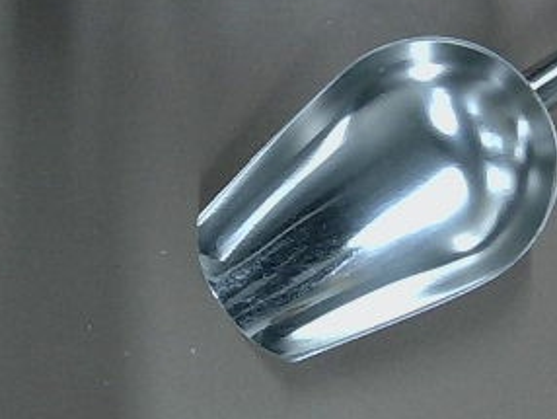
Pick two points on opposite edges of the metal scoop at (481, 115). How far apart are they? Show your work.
Physical span ≈ 8.3 cm
Edges: (442, 37), (540, 232)
Apparent span = √((540 - 442)² + (232 - 37)²) = 218 px
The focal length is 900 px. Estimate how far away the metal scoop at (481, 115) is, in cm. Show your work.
Distance = focal length × physical span / apparent span = 900 × 8.3 / 218 = 34.3 cm
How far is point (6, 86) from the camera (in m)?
0.375
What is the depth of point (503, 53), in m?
0.380
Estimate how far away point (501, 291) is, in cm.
37.7
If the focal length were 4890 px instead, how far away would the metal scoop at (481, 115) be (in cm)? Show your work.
Distance = focal length × physical span / apparent span = 4890 × 8.3 / 218 = 186.2 cm
